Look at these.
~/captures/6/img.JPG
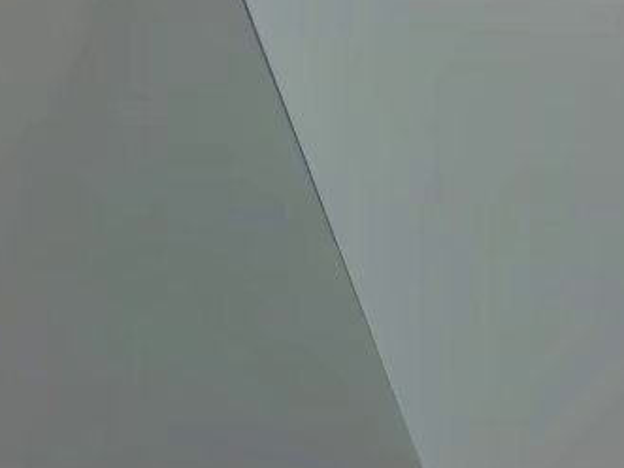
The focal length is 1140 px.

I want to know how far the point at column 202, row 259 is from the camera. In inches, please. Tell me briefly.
Looks like 34.9 in.

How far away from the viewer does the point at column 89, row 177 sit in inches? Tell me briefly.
It's about 34.4 in away.

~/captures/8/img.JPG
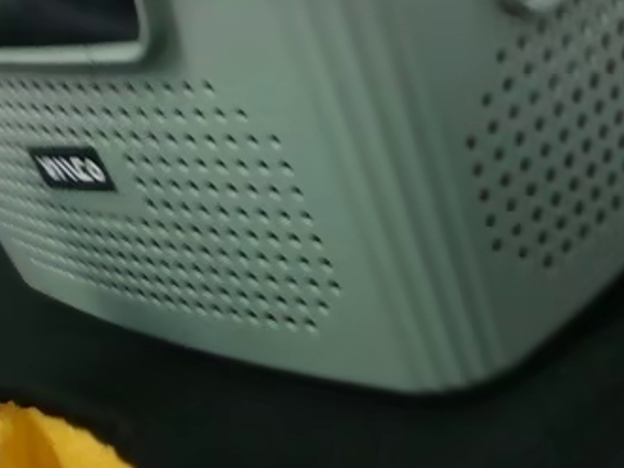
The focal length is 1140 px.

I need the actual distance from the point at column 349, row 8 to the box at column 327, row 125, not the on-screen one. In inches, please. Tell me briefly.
The distance is about 1.7 in.

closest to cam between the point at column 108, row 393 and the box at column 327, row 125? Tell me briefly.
The box at column 327, row 125 is nearer the lens.

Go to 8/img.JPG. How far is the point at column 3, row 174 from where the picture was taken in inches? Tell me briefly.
I'd say 20.9 in.

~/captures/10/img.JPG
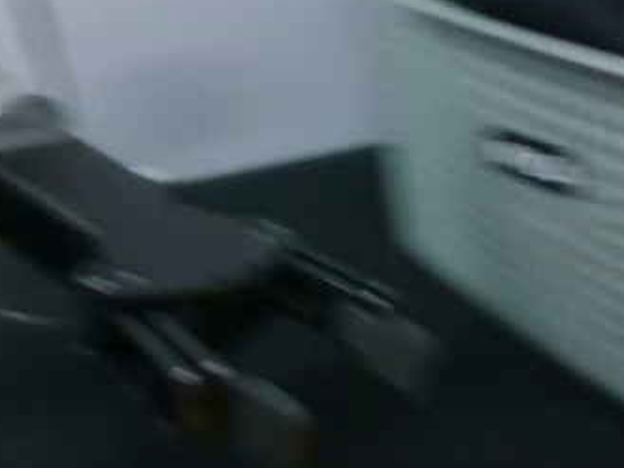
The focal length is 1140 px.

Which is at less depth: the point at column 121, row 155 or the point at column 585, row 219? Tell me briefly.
The point at column 585, row 219 is the nearer one.

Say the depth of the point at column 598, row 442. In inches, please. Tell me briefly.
I'd say 19.0 in.

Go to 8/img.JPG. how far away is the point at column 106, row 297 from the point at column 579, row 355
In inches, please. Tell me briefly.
~9.0 in

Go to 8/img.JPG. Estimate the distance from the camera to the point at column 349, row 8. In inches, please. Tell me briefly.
Roughly 13.9 in.

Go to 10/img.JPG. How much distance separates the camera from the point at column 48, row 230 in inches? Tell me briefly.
Somewhere near 14.9 in.

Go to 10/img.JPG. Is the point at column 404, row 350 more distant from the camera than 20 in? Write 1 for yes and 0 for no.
0

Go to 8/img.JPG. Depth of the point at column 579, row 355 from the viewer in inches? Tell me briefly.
Around 17.4 in.

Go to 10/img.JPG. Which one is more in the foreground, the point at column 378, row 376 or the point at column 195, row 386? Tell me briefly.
I'd say the point at column 195, row 386.

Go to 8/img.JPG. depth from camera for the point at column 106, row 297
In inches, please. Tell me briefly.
I'd estimate 21.5 in.

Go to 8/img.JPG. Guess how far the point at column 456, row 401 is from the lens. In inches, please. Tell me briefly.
Maybe 17.3 in.

